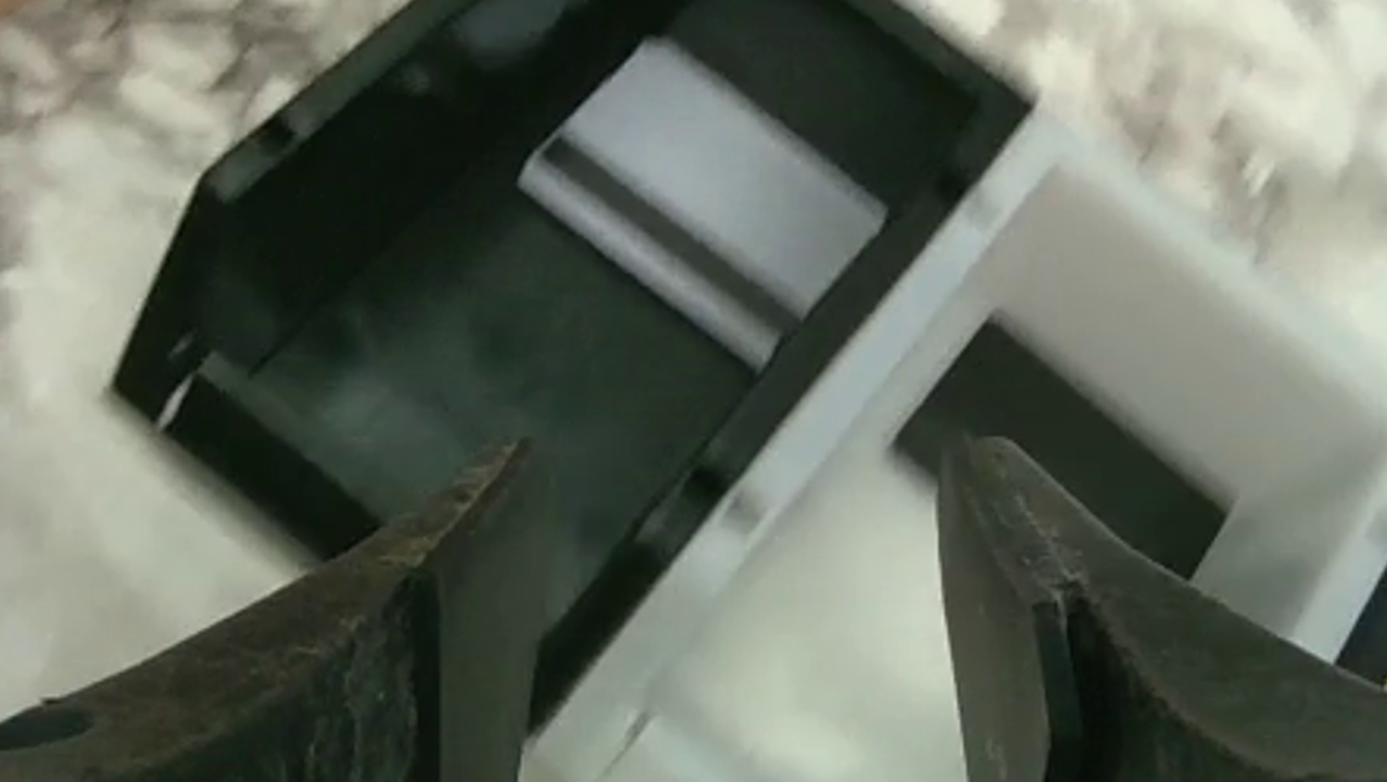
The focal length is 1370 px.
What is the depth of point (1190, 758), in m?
0.065
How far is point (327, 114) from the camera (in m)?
0.279
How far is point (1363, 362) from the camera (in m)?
0.314
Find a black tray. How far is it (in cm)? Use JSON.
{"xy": [481, 268], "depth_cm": 35.2}
